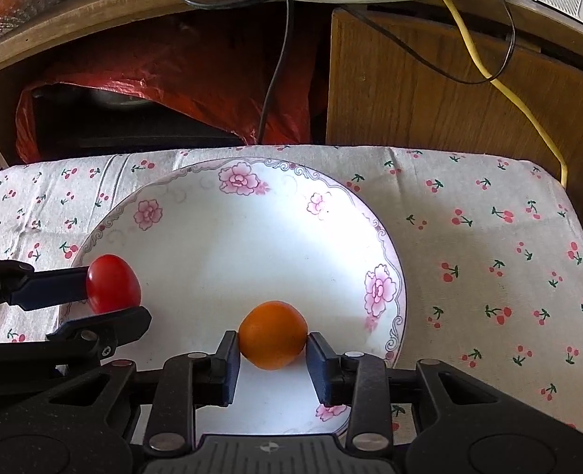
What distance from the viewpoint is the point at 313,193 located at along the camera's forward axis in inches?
8.20

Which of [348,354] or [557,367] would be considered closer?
[348,354]

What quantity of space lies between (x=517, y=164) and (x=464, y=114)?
0.063 metres

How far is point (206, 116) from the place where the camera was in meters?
0.304

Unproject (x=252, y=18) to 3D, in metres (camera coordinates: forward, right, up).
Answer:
(0.351, -0.042, 0.259)

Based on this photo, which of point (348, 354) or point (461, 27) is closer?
point (348, 354)

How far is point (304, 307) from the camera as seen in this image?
0.184 metres

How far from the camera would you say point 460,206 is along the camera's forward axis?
22.4 cm

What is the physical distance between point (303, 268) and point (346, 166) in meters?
0.086

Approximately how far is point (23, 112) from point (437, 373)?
464mm

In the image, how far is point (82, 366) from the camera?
0.103m

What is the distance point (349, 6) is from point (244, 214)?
0.150 metres

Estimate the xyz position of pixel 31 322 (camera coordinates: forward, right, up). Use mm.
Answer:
(184, -178, -57)

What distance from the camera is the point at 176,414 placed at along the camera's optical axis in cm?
6.3

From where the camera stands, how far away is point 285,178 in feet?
0.703

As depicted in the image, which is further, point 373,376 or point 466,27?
point 466,27

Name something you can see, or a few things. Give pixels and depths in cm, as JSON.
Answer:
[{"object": "wooden desk", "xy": [433, 81], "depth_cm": 21.9}, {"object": "red plastic bag", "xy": [185, 81], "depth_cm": 29.8}, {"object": "cherry-print cloth", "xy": [479, 230], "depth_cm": 21.2}, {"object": "small orange fruit", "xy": [273, 334], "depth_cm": 13.9}, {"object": "plate", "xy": [222, 253], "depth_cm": 20.6}]

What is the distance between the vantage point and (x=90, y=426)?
0.051 metres
